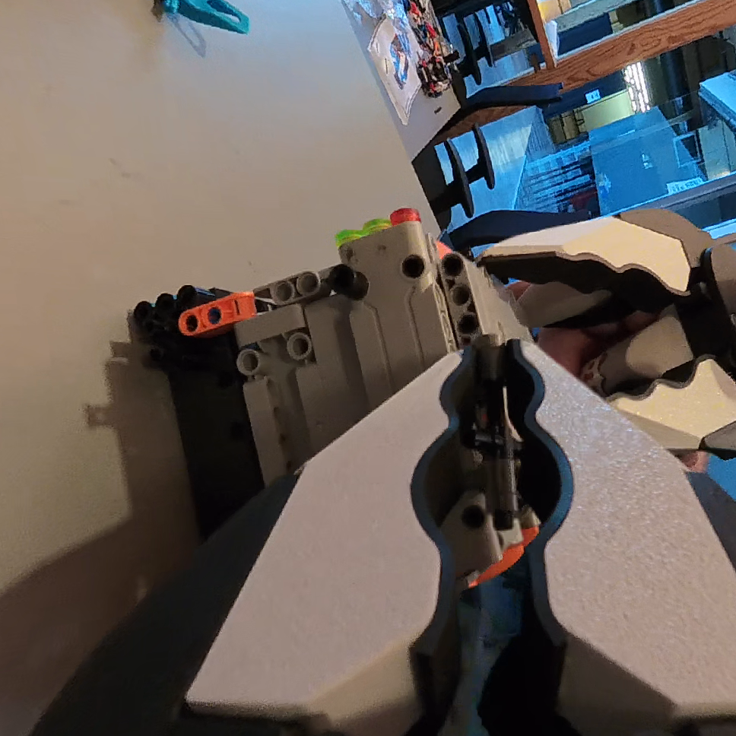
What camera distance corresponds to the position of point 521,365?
0.118m

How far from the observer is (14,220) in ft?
0.606

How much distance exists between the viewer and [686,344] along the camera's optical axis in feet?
0.752

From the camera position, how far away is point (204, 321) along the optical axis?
0.602 ft

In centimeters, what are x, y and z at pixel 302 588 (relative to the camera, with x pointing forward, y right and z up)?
(7.7, -0.7, -2.8)

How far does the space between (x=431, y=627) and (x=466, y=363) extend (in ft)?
0.210

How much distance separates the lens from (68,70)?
218 mm

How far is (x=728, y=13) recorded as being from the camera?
313.3 centimetres

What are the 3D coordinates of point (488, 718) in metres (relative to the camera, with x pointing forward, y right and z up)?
(0.264, 0.057, -0.162)

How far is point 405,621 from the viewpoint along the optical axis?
2.75 inches

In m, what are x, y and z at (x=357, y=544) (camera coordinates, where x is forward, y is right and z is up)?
(0.083, 0.000, -0.024)

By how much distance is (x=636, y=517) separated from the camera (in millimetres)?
79

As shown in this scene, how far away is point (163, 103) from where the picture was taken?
9.97 inches
